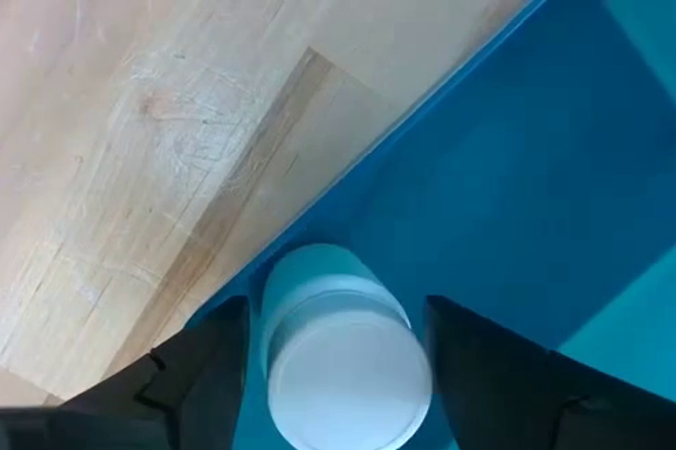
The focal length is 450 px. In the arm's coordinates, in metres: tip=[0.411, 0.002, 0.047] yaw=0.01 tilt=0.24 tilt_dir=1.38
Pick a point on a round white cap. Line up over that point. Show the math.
Round white cap: pixel (345, 369)
Spot straight below the gripper: (345, 320)
Offset right in the picture ≈ -0.005 m
Offset up in the picture ≈ 0.000 m
Picture right, in the arm's axes = (cos(yaw), sin(yaw)) = (cos(0.01), sin(0.01)) = (1.000, 0.010)
Picture up, in the arm's axes = (-sin(yaw), cos(yaw)) = (-0.010, 1.000)
Move = offset right * picture right + offset up * picture up = -0.005 * (1.000, 0.010) + 0.000 * (-0.010, 1.000) = (-0.005, 0.000) m
Goal = tip + move = (0.411, 0.002) + (-0.005, 0.000) = (0.406, 0.002) m
Length of the move = sqrt((-0.005)^2 + 0.000^2) = 0.005 m
Lined up before the move (within 0.02 m)? 0.005 < 0.02, so yes
